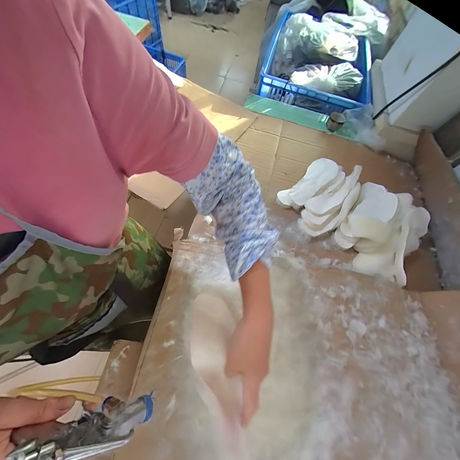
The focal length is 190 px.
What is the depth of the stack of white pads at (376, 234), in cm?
56.7
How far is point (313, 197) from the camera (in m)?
0.579
